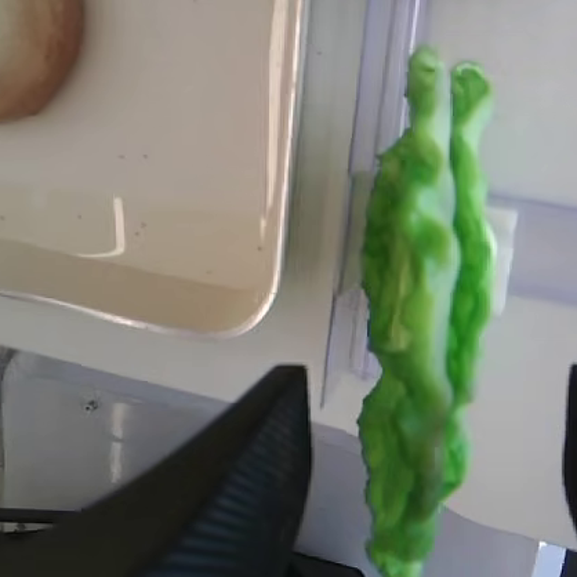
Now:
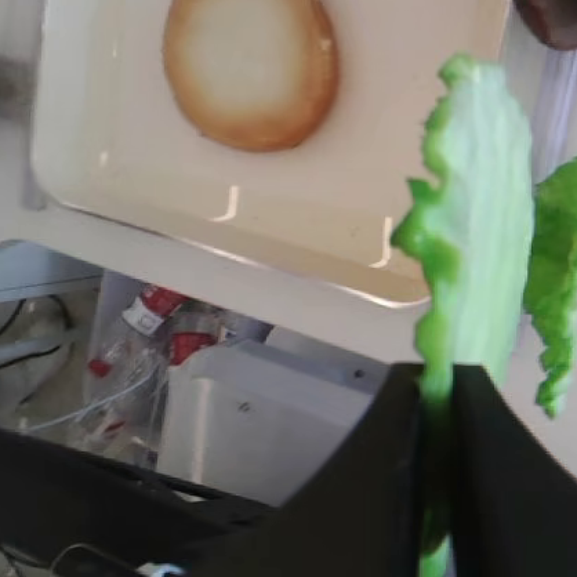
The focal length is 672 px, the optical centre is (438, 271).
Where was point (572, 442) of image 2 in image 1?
hidden
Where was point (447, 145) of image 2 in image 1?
moved
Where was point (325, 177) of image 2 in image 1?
[89, 153]
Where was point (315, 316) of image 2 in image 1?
[110, 341]
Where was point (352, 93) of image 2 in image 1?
[108, 30]
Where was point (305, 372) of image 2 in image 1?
hidden
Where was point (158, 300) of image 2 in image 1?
hidden
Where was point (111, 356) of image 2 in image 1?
out of view
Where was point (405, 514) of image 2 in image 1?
on the gripper
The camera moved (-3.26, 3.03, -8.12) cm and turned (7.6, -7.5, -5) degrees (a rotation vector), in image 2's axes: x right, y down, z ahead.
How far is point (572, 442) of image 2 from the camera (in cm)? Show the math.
Match in image 1: hidden, so can't triangulate
Depth by eye ≈ 32.7 cm
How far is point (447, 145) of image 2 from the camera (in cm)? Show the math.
Match in image 1: it moved, so can't triangulate
Depth by eye ≈ 11.1 cm
